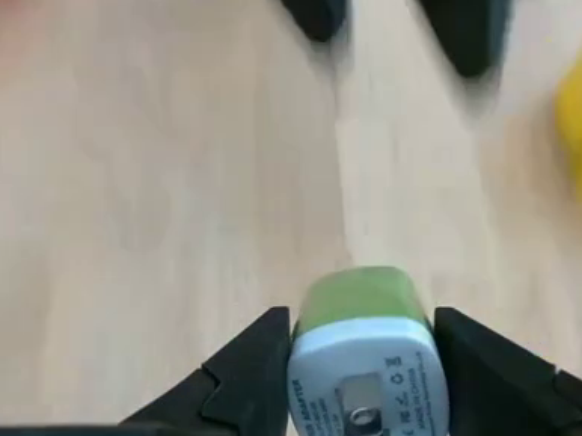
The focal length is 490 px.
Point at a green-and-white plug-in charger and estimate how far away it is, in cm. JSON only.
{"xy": [365, 371], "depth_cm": 8.6}
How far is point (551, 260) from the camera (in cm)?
29.0
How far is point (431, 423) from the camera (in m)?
0.089
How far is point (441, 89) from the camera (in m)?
0.317
